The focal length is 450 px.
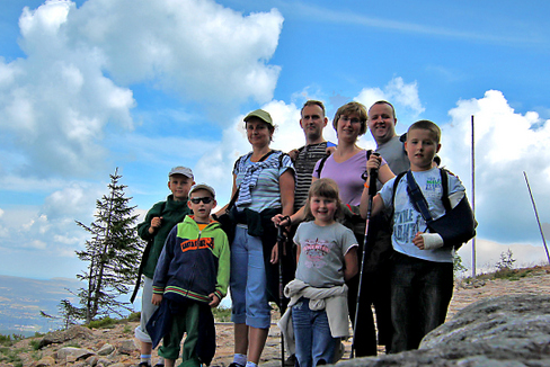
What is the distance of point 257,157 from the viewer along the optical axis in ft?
14.2

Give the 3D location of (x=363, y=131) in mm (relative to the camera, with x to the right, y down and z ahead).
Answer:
(793, -465, 4080)

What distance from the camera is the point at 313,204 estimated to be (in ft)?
11.9

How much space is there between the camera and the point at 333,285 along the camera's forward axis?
346cm

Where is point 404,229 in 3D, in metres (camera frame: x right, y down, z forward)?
(0.95, 0.34, 3.32)

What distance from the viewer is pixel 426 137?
134 inches

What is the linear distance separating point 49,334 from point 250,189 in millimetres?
6672

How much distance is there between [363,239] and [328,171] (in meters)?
0.68

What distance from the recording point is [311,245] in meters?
3.58

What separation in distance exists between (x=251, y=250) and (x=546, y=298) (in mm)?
2454

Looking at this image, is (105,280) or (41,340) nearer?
(41,340)

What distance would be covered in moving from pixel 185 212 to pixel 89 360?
3014 mm

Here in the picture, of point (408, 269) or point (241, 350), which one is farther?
point (241, 350)

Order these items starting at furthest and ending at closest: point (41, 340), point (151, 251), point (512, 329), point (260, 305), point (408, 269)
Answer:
point (41, 340) → point (151, 251) → point (260, 305) → point (408, 269) → point (512, 329)

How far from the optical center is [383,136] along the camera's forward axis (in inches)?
162

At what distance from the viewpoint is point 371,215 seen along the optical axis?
3706mm

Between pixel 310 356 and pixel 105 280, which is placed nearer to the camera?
pixel 310 356

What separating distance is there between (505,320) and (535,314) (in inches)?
7.0

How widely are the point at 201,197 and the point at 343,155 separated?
4.74 feet

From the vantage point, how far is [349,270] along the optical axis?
3559 millimetres

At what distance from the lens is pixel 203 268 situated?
4.12m

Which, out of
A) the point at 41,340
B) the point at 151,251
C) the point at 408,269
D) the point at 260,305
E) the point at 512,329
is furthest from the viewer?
the point at 41,340

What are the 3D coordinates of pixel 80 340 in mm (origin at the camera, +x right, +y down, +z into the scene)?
(-3608, 2924, 7998)
